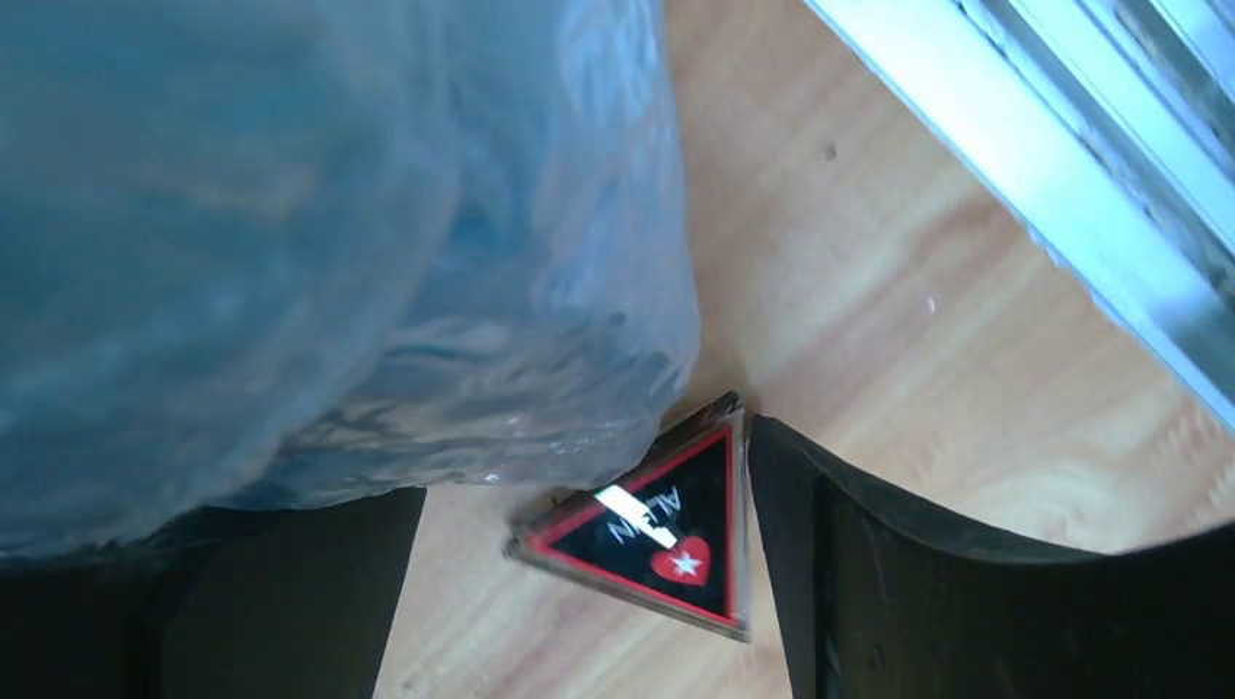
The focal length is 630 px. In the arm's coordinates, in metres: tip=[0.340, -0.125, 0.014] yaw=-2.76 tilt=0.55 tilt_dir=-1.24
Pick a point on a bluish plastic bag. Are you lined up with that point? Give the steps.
Bluish plastic bag: pixel (321, 246)
Going straight down, the gripper lands at: (586, 421)
Gap right in the picture ≈ -0.022 m
Gap up in the picture ≈ 0.055 m
Picture right, in the arm's axes = (cos(yaw), sin(yaw)) = (cos(-2.76), sin(-2.76)) = (-0.928, -0.372)
Picture up, in the arm's axes = (-sin(yaw), cos(yaw)) = (0.372, -0.928)
Move = gap right × picture right + gap up × picture up = -0.022 × (-0.928, -0.372) + 0.055 × (0.372, -0.928) = (0.041, -0.043) m
Goal = tip + move = (0.340, -0.125) + (0.041, -0.043) = (0.381, -0.168) m
Length of the move = √(0.041² + (-0.043)²) = 0.059 m
Lined up (within 0.02 m)? 0.059 ≥ 0.02, so no
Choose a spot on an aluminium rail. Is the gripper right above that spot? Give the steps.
Aluminium rail: pixel (1050, 175)
Going straight down, the gripper lands at: (586, 421)
Gap right in the picture ≈ 0.104 m
Gap up in the picture ≈ 0.056 m
Picture right, in the arm's axes = (cos(yaw), sin(yaw)) = (cos(-2.76), sin(-2.76)) = (-0.928, -0.372)
Picture up, in the arm's axes = (-sin(yaw), cos(yaw)) = (0.372, -0.928)
Move = gap right × picture right + gap up × picture up = 0.104 × (-0.928, -0.372) + 0.056 × (0.372, -0.928) = (-0.076, -0.091) m
Goal = tip + move = (0.340, -0.125) + (-0.076, -0.091) = (0.264, -0.216) m
Length of the move = √((-0.076)² + (-0.091)²) = 0.119 m
Lined up (within 0.02 m)? 0.119 ≥ 0.02, so no
